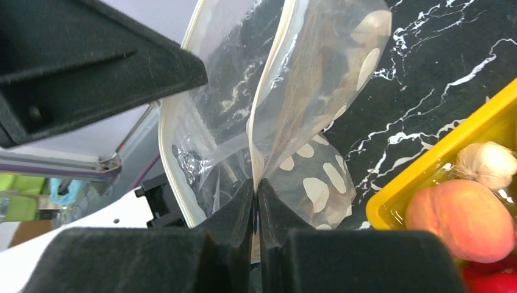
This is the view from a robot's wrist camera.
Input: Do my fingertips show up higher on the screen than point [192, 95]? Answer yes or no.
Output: no
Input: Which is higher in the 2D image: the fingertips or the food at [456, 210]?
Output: the fingertips
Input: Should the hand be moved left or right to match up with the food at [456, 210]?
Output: right
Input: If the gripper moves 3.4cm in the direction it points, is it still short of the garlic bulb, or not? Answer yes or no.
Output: yes
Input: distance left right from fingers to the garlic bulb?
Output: 21.3cm to the right
